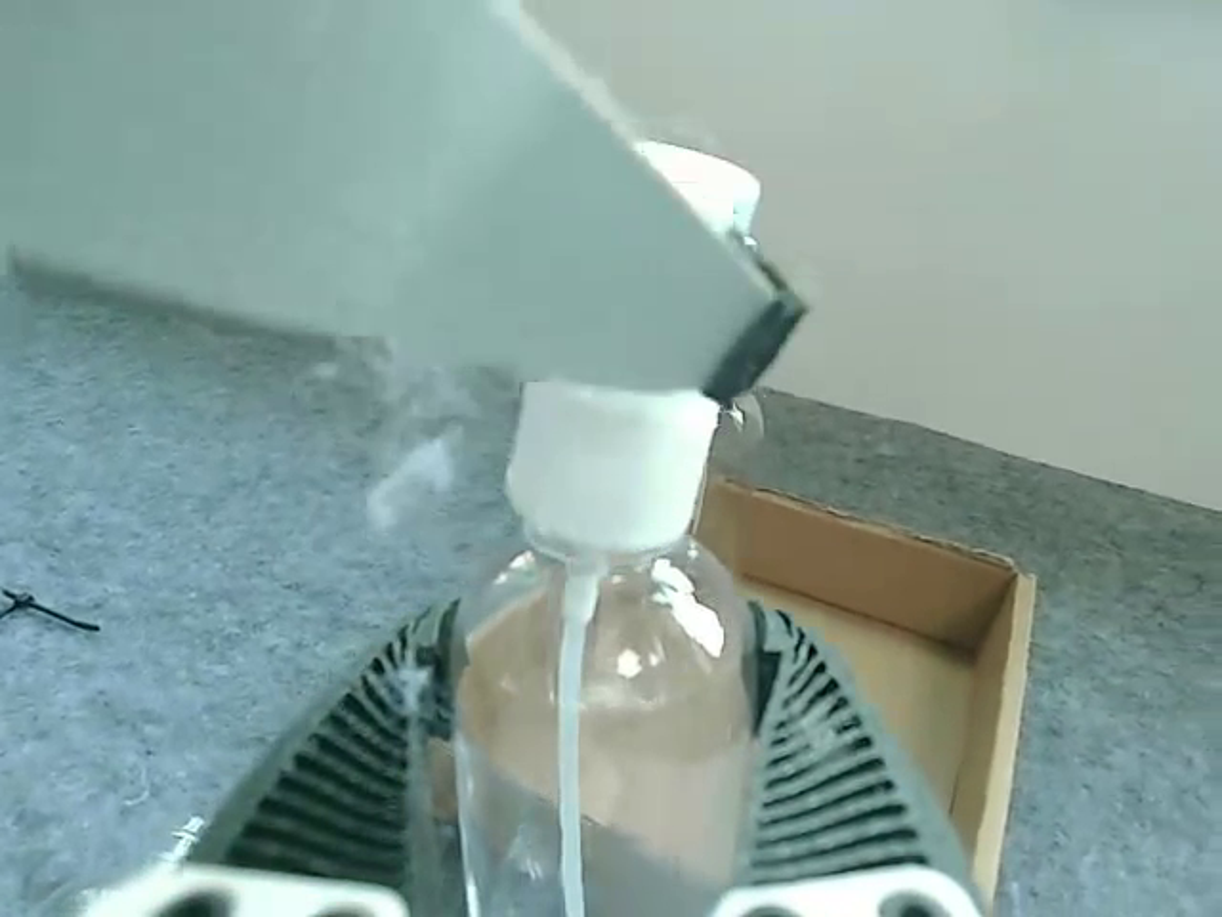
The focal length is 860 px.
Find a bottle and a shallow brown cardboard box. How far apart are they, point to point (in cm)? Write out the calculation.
Bottle: at (604, 654), depth: about 9.7 cm
Shallow brown cardboard box: at (927, 616), depth: about 31.4 cm
Offset in the image plane: about 11.6 cm
Depth offset = 31.4 - 9.7 = 21.7 cm
Distance = sqrt(offset in the image plane^2 + depth offset^2) = sqrt(11.6^2 + 21.7^2) = 24.6 cm
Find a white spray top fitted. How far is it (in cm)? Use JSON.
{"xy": [604, 476], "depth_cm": 8.9}
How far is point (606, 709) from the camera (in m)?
0.10
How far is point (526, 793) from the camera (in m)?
0.10
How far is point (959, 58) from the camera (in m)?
0.38
